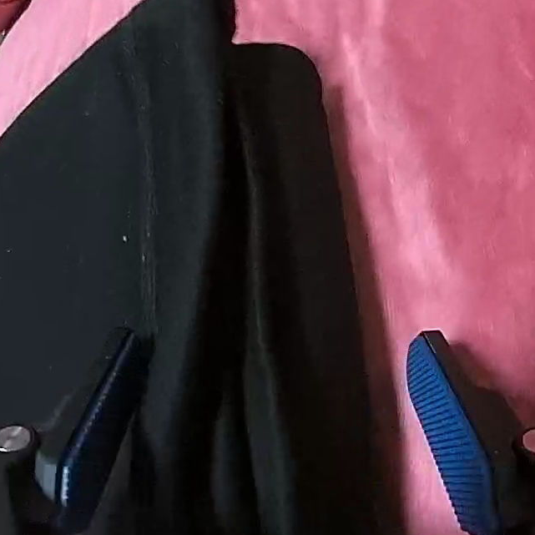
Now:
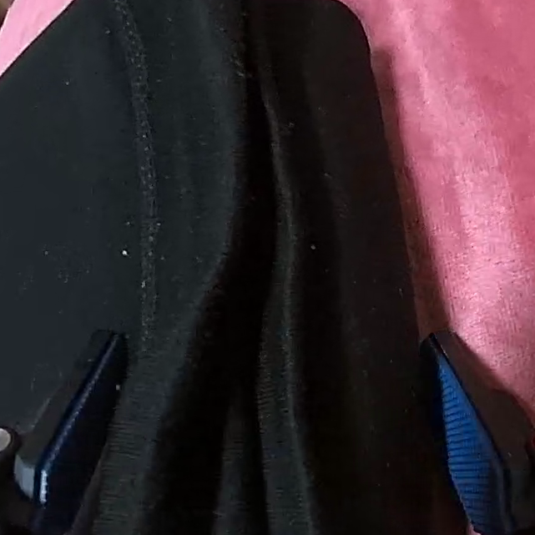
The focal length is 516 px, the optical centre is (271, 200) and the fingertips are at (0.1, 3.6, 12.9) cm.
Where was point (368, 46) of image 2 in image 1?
[321, 85]
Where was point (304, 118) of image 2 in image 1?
[269, 144]
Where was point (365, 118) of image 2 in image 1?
[319, 143]
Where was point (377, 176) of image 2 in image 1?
[330, 187]
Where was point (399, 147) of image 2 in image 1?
[347, 159]
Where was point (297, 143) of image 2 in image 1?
[264, 162]
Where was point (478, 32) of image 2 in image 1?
[408, 66]
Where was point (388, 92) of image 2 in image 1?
[338, 119]
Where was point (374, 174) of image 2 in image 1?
[327, 186]
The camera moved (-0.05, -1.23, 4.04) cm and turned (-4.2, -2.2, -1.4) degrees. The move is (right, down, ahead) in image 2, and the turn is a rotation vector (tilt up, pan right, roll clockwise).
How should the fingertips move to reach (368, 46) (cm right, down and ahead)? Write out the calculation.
Same point in image 1: (321, 85)
Lens distortion: too large to triangulate
Depth: about 15.0 cm
Right of the camera: about 3.0 cm
Down from the camera: about -4.7 cm
From the fingertips = (right, down, depth) - fingertips = (3.0, -4.7, 15.0) - (0.1, 3.6, 12.9) = (2.9, -8.3, 2.1) cm
Is that point where the fingertips would close? no
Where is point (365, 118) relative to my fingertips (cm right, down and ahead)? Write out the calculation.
Same point in image 1: (319, 143)
Lens distortion: too large to triangulate
Depth: about 13.3 cm
Right of the camera = (x - centre x) * depth / focal length = (365 - 271) * 13.3 / 516 = 2.4 cm
Down from the camera = (y - centre y) * depth / focal length = (118 - 200) * 13.3 / 516 = -2.1 cm
From the fingertips = (right, down, depth) - fingertips = (2.4, -2.1, 13.3) - (0.1, 3.6, 12.9) = (2.3, -5.7, 0.4) cm
Is that point where the fingertips would close? no
